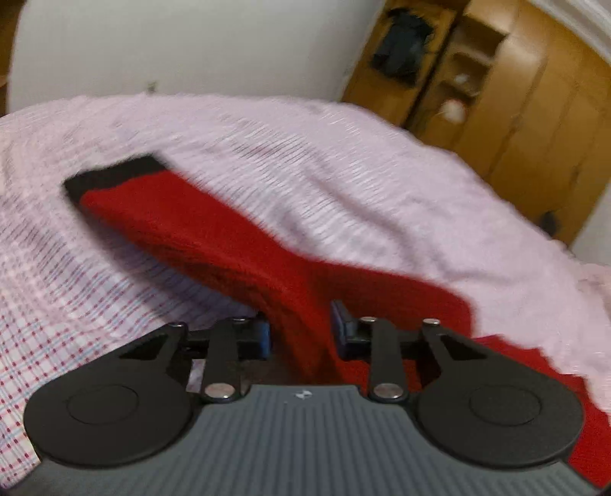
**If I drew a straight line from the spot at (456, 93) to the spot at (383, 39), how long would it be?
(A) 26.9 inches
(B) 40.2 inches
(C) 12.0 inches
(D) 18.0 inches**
(B) 40.2 inches

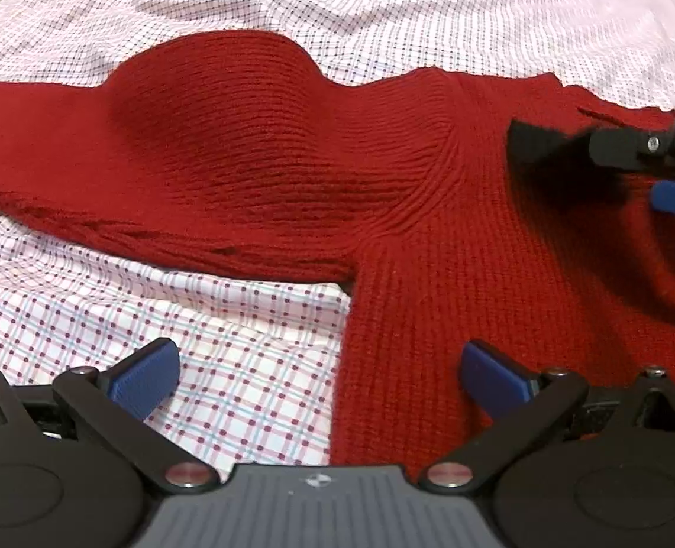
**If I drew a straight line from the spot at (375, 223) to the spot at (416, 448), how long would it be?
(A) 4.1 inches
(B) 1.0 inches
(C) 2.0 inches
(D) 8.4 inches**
(A) 4.1 inches

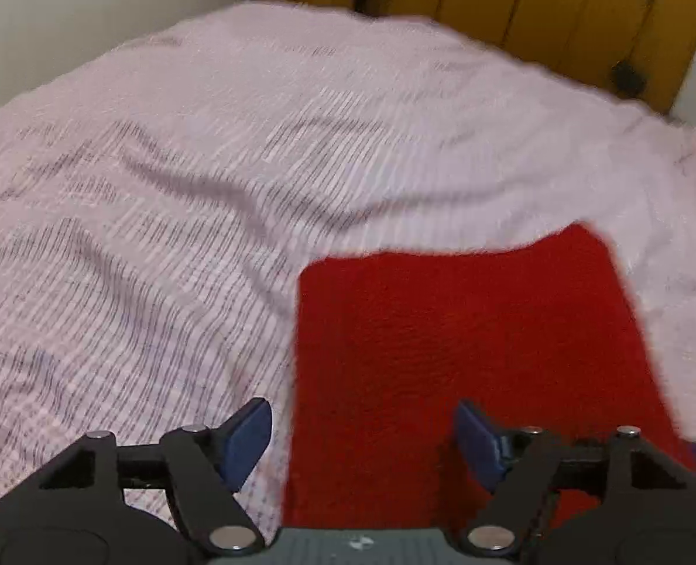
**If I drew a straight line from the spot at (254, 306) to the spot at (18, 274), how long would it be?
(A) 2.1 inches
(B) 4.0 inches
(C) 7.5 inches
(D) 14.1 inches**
(C) 7.5 inches

